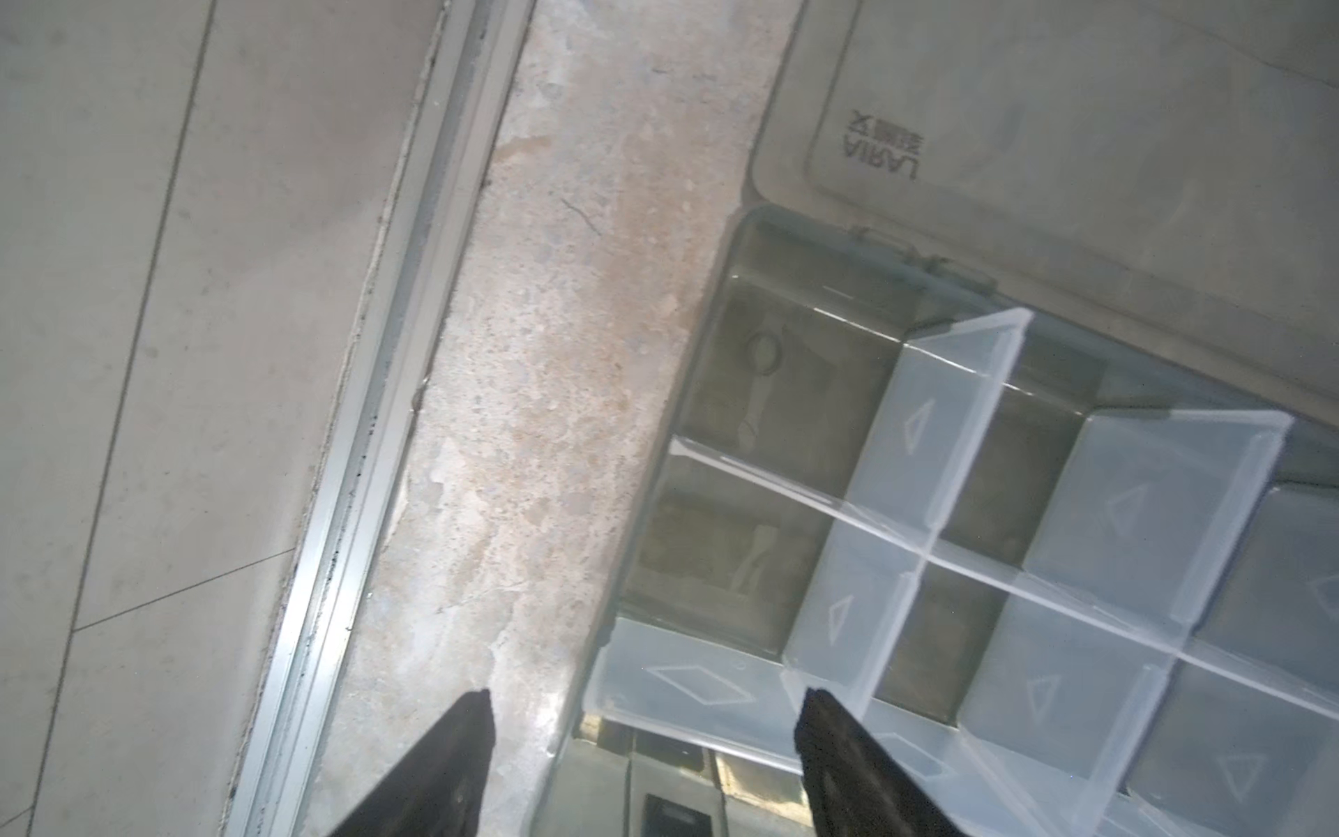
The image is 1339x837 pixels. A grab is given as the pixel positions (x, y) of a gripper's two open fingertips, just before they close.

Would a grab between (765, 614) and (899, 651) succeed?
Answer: Yes

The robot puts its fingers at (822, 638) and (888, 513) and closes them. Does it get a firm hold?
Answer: No

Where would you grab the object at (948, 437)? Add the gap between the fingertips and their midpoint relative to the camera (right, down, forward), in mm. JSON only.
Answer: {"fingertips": [[789, 560], [920, 592]], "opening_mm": 47, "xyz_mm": [71, 43, 161]}

